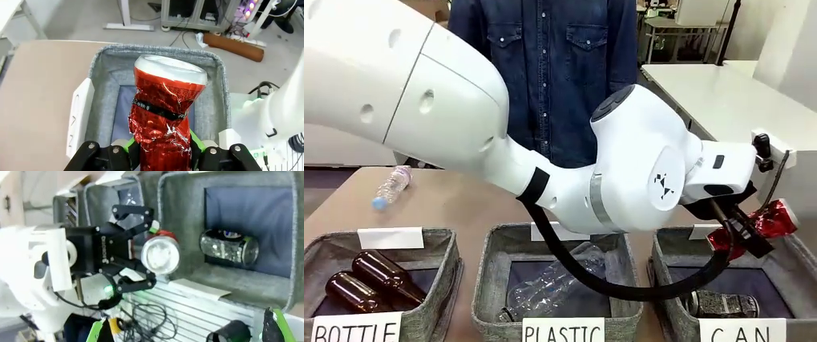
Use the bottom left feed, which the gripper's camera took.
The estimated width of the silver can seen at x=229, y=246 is 6cm.
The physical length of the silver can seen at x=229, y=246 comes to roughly 12cm.
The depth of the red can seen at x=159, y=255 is 40cm.
